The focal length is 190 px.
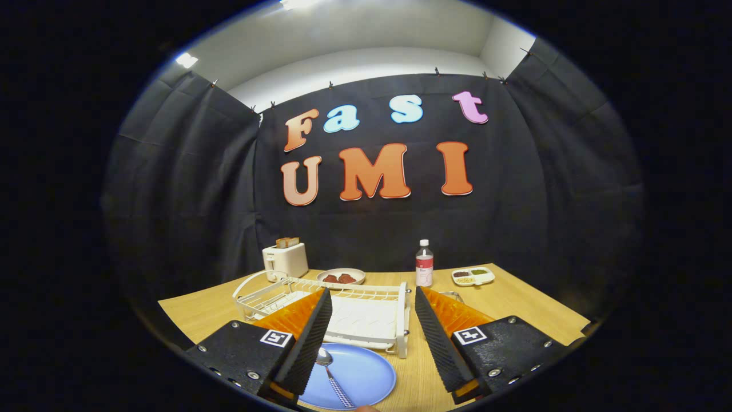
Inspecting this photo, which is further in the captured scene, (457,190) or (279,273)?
(457,190)

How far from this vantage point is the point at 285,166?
39.30 inches

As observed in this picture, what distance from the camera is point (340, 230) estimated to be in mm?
922

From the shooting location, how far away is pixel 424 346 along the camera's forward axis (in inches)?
10.27

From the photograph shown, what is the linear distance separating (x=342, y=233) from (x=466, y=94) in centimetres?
117.1

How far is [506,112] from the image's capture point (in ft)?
2.343

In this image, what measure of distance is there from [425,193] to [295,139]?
83.4 cm

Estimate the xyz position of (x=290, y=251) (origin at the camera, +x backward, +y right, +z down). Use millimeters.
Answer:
(-659, -312, 167)

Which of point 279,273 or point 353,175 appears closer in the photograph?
point 279,273

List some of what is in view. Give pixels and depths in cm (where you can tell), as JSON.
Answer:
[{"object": "white toaster", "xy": [286, 260], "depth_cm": 62.6}, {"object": "bottle", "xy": [423, 264], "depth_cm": 54.9}, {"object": "spoon", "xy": [331, 375]}, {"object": "white dish rack", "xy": [366, 314], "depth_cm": 40.6}, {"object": "white divided tray", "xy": [473, 276], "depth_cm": 55.0}, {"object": "wire basket handle", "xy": [251, 281]}]

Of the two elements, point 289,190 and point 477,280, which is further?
point 289,190

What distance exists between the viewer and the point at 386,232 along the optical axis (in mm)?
870

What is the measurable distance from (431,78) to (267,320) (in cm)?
134.1

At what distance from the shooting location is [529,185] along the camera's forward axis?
2.294 ft

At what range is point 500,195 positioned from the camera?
0.748 m

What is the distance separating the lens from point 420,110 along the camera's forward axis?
836mm

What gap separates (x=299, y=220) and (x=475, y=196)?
915 mm

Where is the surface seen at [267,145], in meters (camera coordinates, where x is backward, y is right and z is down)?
(-1.033, -0.690, -0.523)
